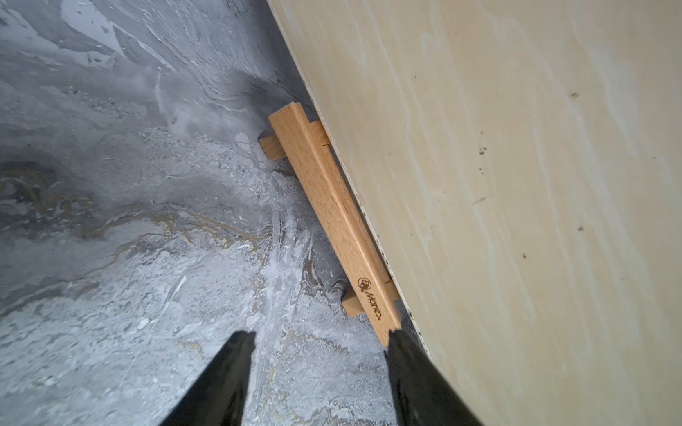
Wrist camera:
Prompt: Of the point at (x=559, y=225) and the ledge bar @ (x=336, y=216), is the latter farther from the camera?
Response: Yes.

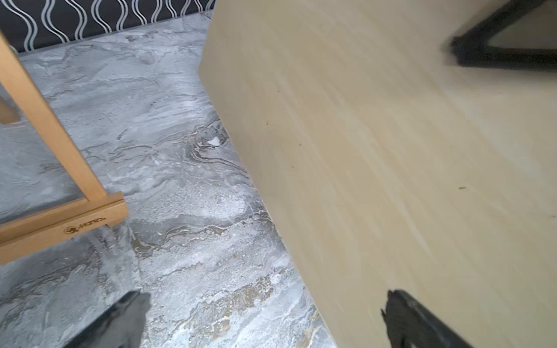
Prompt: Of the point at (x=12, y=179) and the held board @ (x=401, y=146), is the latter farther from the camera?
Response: No.

